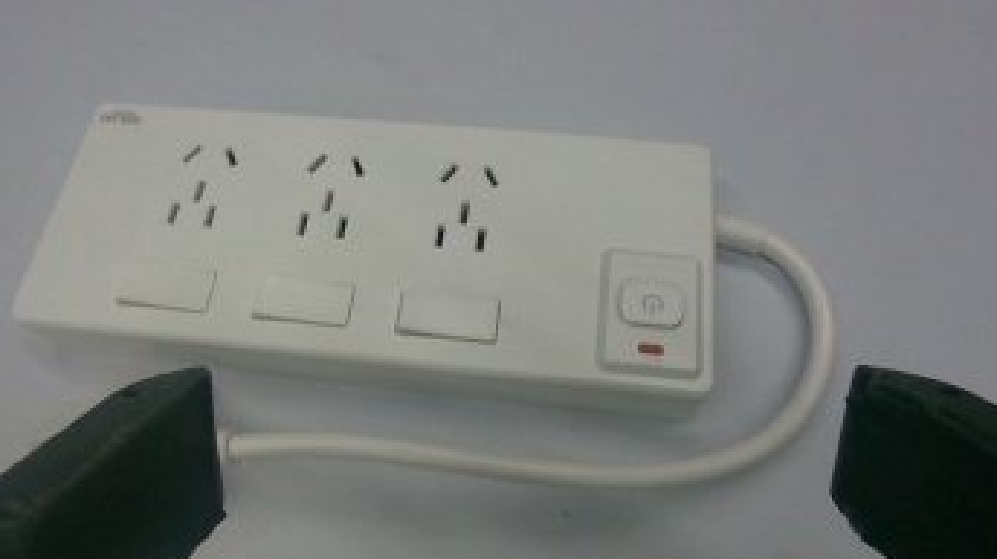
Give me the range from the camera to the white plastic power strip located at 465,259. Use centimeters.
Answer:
18.8
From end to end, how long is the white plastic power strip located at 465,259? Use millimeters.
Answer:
208
